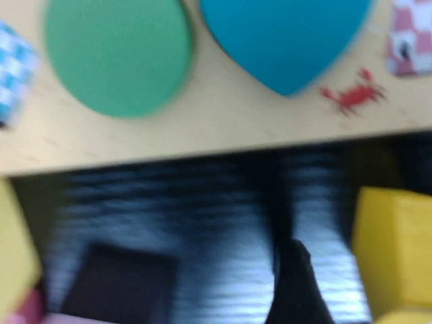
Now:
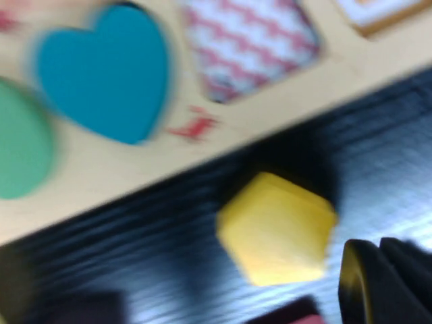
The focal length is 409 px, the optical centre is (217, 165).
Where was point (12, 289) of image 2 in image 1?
[65, 219]
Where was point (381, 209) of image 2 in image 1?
out of view
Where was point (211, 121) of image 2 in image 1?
[375, 94]
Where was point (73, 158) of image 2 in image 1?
[199, 91]
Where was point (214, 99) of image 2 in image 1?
[387, 69]
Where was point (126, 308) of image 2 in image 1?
[182, 276]
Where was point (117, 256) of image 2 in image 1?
[194, 217]
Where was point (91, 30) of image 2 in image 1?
out of view
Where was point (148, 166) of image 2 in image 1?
[280, 125]
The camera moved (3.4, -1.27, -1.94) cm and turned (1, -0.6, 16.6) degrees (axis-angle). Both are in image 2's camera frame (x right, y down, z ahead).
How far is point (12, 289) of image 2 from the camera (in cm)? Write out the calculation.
Match in image 1: (65, 219)
Lens distortion: small
Without the rotation = (65, 219) rotated by (-1, 0.6, -16.6) degrees = (92, 267)
Parallax in x = 92 − 12 = 80 px
Pixels from centre = 92 − 217 = -125 px
Depth = (focal length × move right − pixels from centre × move ahead) ÷ parallax = (409 × 3.4 − (-125) × (-1.94)) ÷ 80 = (1390.6 − 242.5) ÷ 80 = 1148.1 ÷ 80 = 14.4 cm
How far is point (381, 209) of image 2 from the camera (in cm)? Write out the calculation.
Match in image 1: out of view, so can't triangulate
Estimated depth ≈ 13.5 cm
